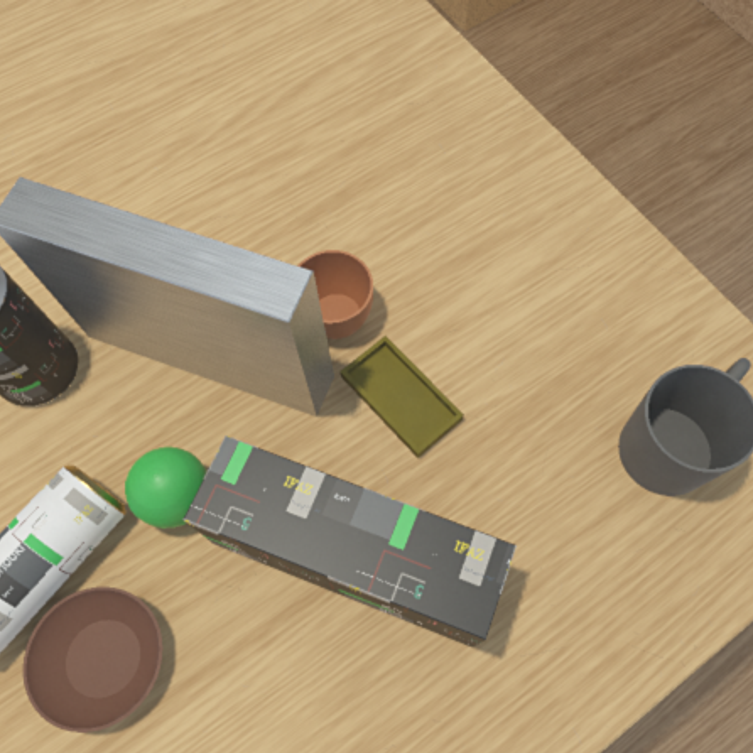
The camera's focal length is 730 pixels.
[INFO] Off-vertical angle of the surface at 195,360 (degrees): 0°
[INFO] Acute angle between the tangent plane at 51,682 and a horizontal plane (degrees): 39°
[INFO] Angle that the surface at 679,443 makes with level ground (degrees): 0°
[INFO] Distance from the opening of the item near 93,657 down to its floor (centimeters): 1.7 cm
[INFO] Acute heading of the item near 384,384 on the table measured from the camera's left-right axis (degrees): 49°
